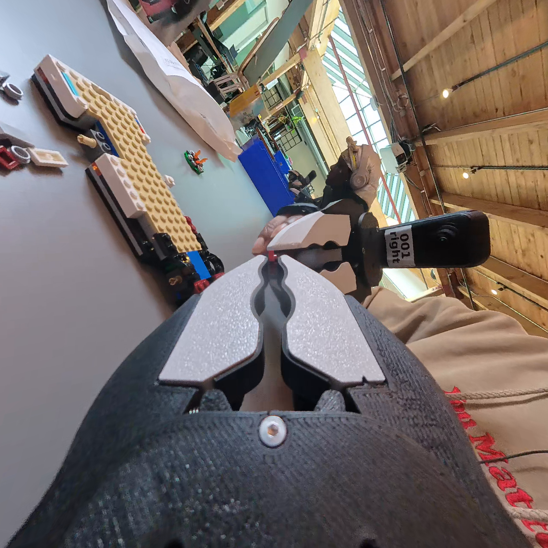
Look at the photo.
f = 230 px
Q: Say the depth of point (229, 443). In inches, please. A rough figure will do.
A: 2 inches or so.
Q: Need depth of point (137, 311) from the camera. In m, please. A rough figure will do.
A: Point (137, 311) sits about 0.14 meters away.
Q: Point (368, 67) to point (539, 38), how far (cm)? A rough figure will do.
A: Approximately 258 centimeters.
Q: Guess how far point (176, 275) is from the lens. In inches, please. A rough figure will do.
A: Its depth is about 6 inches.
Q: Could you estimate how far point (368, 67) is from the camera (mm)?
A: Somewhere near 4132 millimeters.
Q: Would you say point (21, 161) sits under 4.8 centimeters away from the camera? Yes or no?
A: No.
